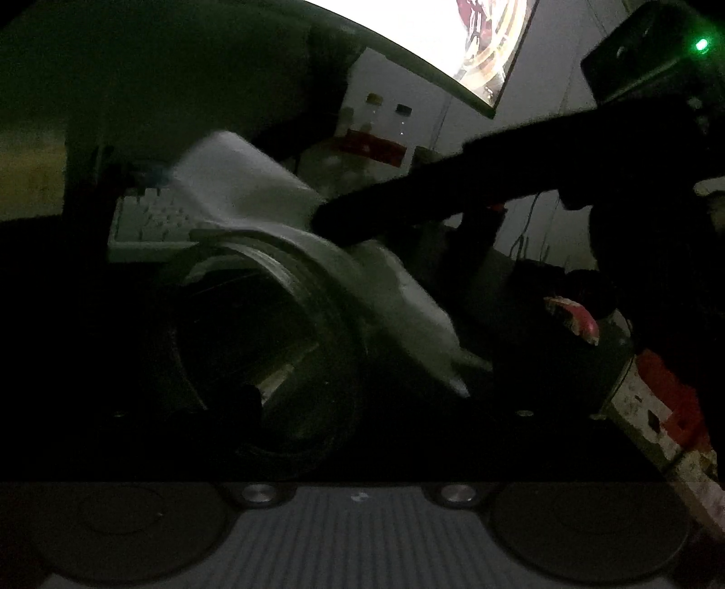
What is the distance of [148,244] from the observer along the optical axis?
0.259 m

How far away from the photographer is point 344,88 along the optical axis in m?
0.569

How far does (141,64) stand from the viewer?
0.346 metres

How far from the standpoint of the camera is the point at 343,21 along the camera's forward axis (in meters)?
0.268

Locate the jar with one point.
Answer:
(272, 345)

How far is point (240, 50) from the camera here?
43.2 centimetres

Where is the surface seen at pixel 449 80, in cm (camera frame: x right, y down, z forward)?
(11.5, -32.3, 39.0)

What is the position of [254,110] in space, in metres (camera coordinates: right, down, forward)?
(-0.201, -0.360, 0.513)

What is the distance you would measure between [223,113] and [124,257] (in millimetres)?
373

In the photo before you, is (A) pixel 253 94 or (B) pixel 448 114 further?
(B) pixel 448 114

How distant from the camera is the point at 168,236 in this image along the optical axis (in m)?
0.276

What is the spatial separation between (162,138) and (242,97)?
155mm

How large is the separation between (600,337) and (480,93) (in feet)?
1.630

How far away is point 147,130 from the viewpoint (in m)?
0.416

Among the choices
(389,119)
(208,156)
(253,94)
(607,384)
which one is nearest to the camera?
(208,156)

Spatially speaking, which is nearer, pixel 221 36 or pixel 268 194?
pixel 268 194

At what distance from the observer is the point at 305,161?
2.011ft

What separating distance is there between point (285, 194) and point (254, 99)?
48.7 cm
